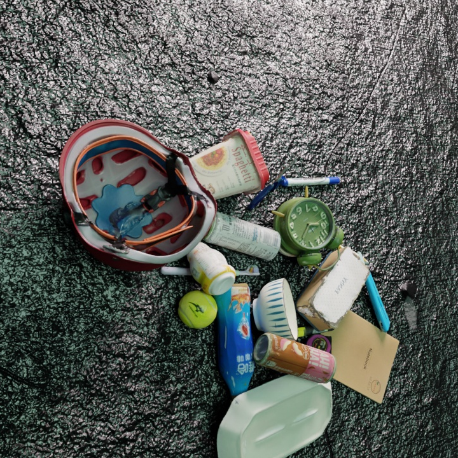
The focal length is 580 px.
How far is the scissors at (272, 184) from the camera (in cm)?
108.6
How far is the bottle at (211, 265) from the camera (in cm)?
99.8
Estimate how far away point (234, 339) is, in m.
0.996
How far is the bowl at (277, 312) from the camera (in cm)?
107.3
